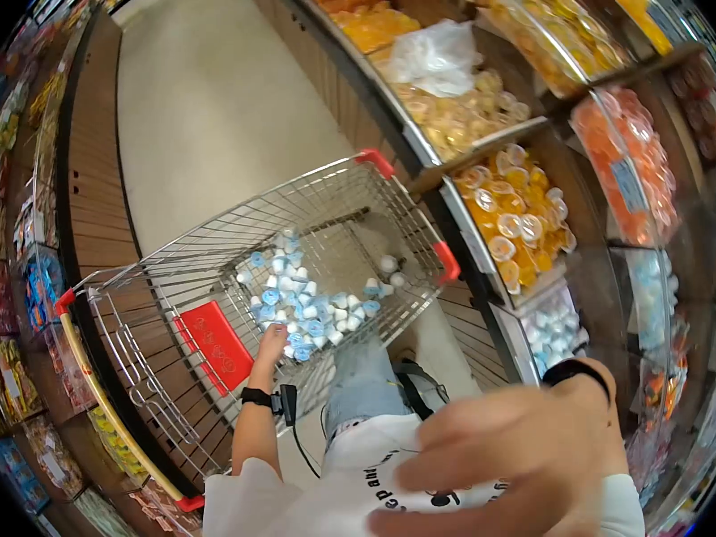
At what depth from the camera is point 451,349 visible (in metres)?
1.235

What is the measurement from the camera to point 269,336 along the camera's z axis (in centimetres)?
51.8

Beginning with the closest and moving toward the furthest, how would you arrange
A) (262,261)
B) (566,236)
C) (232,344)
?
(566,236) < (232,344) < (262,261)

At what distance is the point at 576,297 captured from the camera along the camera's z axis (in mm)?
595

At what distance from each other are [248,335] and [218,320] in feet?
0.412

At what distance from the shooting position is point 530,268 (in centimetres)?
52.3

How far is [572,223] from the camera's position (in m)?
0.516

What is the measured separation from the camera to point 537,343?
1.788 feet

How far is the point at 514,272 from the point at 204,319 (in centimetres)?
71.6

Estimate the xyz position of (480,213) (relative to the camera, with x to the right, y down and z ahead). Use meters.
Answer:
(0.247, -0.110, 0.508)

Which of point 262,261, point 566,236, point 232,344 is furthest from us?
point 262,261

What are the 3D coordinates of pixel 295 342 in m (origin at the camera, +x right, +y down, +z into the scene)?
(-0.187, 0.221, 0.789)

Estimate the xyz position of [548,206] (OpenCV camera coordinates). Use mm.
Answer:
(427, -136, 496)

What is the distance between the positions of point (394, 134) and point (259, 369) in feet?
2.042

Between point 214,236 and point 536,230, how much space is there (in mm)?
690

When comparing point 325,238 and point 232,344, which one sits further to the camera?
point 325,238

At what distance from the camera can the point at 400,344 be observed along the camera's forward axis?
115.7 cm

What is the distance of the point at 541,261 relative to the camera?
1.753ft

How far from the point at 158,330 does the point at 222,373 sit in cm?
69.7

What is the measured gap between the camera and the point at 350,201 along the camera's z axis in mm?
818

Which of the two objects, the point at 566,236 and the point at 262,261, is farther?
the point at 262,261

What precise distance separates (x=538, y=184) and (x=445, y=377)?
105.9 cm
